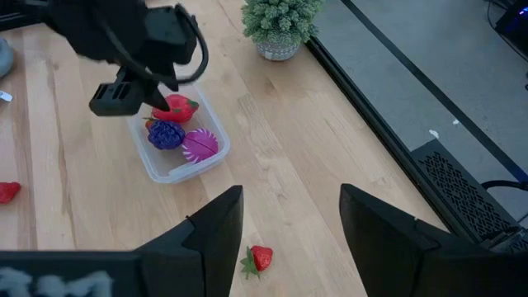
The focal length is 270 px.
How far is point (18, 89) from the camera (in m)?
0.490
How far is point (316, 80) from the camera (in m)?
0.518
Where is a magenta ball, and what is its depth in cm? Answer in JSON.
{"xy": [200, 141], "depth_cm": 39.4}
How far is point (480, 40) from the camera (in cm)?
187.1
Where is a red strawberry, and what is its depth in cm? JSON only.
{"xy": [10, 188], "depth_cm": 38.6}
